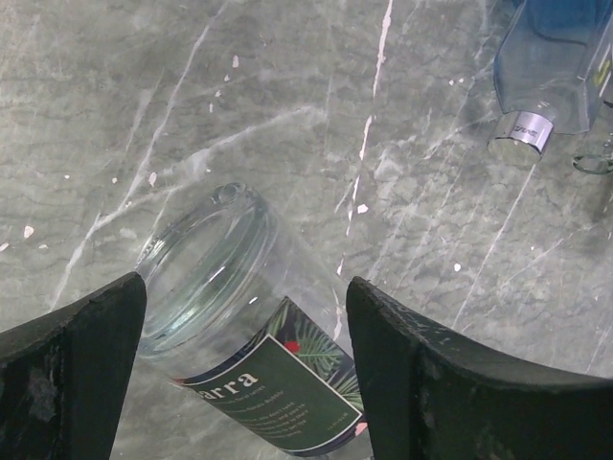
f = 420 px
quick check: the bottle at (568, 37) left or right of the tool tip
I'm going with right.
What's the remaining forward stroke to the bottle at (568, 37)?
That'd be 17.1 centimeters.
